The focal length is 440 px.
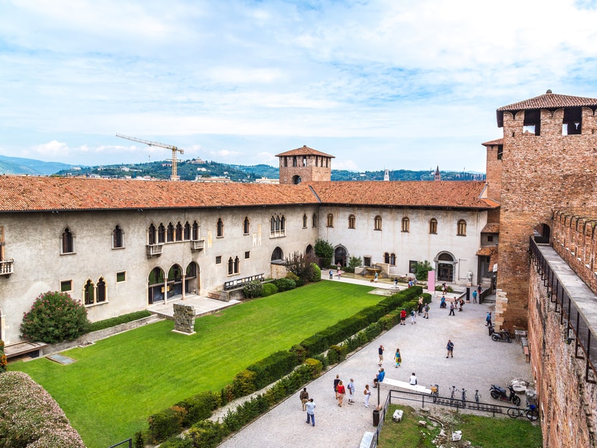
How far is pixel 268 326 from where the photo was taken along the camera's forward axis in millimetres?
29236

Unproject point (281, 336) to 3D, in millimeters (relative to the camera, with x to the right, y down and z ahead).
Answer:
(-1079, 6986, 27410)

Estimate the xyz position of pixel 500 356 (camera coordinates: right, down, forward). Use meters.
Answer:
(11.43, 7.48, 24.48)

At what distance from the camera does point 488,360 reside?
2391 centimetres

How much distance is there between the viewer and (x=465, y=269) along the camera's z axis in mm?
41308

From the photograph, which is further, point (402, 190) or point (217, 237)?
point (402, 190)

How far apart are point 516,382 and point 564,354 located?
1034 cm

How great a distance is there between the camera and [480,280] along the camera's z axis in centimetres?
4105

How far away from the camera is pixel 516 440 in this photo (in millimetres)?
16022

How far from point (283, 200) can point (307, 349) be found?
22.7 m

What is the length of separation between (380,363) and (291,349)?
15.9 feet

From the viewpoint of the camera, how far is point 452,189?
4364cm

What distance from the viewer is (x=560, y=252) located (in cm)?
1894

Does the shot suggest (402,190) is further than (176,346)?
Yes

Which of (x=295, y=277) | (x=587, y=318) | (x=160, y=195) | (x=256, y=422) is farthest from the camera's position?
(x=295, y=277)

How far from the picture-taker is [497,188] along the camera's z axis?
42.5 meters

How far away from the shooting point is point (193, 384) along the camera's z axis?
815 inches

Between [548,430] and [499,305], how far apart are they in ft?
44.2

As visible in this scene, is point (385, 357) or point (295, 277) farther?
point (295, 277)

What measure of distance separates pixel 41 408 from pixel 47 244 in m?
14.5

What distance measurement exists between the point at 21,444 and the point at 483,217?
1501 inches

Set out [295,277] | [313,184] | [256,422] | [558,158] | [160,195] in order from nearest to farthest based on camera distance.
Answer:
[256,422] → [558,158] → [160,195] → [295,277] → [313,184]

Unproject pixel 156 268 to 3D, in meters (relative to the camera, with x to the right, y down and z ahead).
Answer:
(-10.53, 3.30, 33.05)
